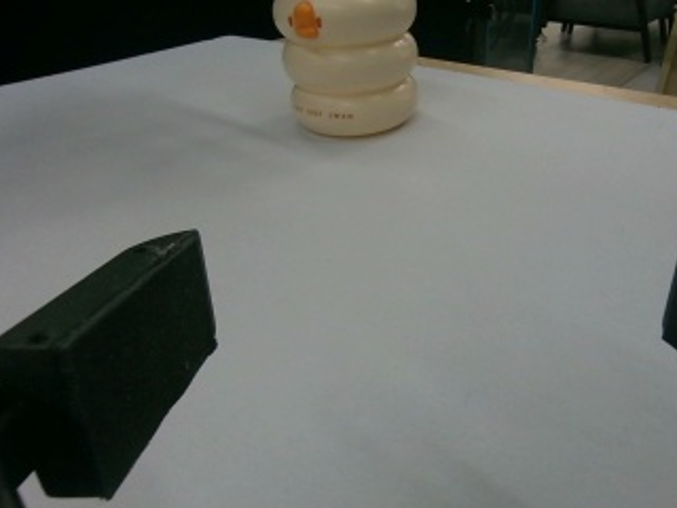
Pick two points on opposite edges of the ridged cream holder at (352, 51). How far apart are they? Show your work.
True size: about 9.0 cm
Edge pixels: (286, 67), (411, 67)
Size in the image = 411 - 286 = 125 px
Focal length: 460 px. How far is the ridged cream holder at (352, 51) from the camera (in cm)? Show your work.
Depth = focal length * true size / size in the image = 460 * 9.0 / 125 = 33.1 cm
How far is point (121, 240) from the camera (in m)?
0.252
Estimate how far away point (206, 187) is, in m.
0.298
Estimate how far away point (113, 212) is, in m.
0.276
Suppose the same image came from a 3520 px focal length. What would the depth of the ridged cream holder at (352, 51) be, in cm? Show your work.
Depth = focal length * true size / size in the image = 3520 * 9.0 / 125 = 253.4 cm
